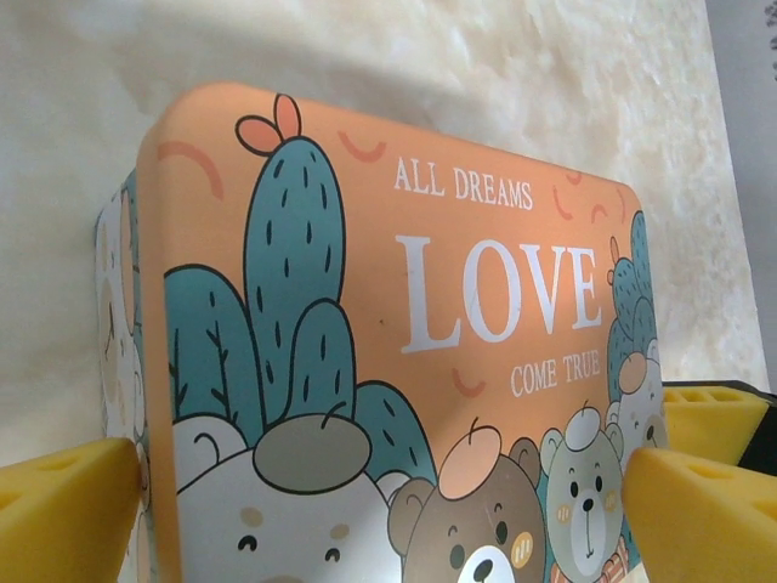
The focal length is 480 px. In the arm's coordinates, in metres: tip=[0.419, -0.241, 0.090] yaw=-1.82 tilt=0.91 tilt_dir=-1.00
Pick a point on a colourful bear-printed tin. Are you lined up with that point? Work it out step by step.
Colourful bear-printed tin: pixel (379, 351)
Going straight down, the gripper lands at: (384, 469)
Error right in the picture ≈ -0.004 m
Error up in the picture ≈ 0.023 m
Picture right, in the arm's axes = (cos(yaw), sin(yaw)) = (cos(-1.82), sin(-1.82)) = (-0.247, -0.969)
Picture up, in the arm's axes = (-sin(yaw), cos(yaw)) = (0.969, -0.247)
Move = error right × picture right + error up × picture up = -0.004 × (-0.247, -0.969) + 0.023 × (0.969, -0.247) = (0.023, -0.002) m
Target = tip + move = (0.419, -0.241) + (0.023, -0.002) = (0.442, -0.243) m
Length of the move = √(0.023² + (-0.002)²) = 0.023 m
Lined up (within 0.02 m)? 0.023 ≥ 0.02, so no
